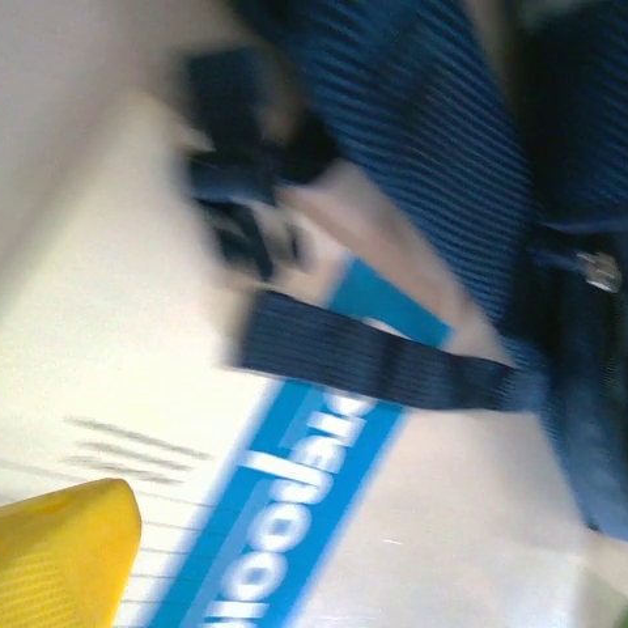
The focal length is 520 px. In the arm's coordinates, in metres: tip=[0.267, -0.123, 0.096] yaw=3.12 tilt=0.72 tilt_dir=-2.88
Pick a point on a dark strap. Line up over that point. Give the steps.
Dark strap: pixel (296, 340)
Spot straight below the gripper: (220, 376)
Error right in the picture: about 0.024 m
Error up in the picture: about 0.007 m
Picture right, in the arm's axes = (cos(yaw), sin(yaw)) = (cos(3.12), sin(3.12)) = (-1.000, 0.022)
Picture up, in the arm's axes = (-sin(yaw), cos(yaw)) = (-0.022, -1.000)
Move = error right * picture right + error up * picture up = 0.024 * (-1.000, 0.022) + 0.007 * (-0.022, -1.000) = (-0.024, -0.006) m
Target = tip + move = (0.267, -0.123) + (-0.024, -0.006) = (0.243, -0.129) m
Length of the move = sqrt((-0.024)^2 + (-0.006)^2) = 0.025 m
Lined up before moving (within 0.02 m)? 0.025 >= 0.02, so no
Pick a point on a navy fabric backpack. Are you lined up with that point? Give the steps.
Navy fabric backpack: pixel (616, 223)
Spot straight below the gripper: (220, 376)
Error right in the picture: about 0.121 m
Error up in the picture: about 0.038 m
Picture right, in the arm's axes = (cos(yaw), sin(yaw)) = (cos(3.12), sin(3.12)) = (-1.000, 0.022)
Picture up, in the arm's axes = (-sin(yaw), cos(yaw)) = (-0.022, -1.000)
Move = error right * picture right + error up * picture up = 0.121 * (-1.000, 0.022) + 0.038 * (-0.022, -1.000) = (-0.122, -0.035) m
Target = tip + move = (0.267, -0.123) + (-0.122, -0.035) = (0.145, -0.158) m
Length of the move = sqrt((-0.122)^2 + (-0.035)^2) = 0.127 m
Lined up (within 0.02 m)? 0.127 >= 0.02, so no
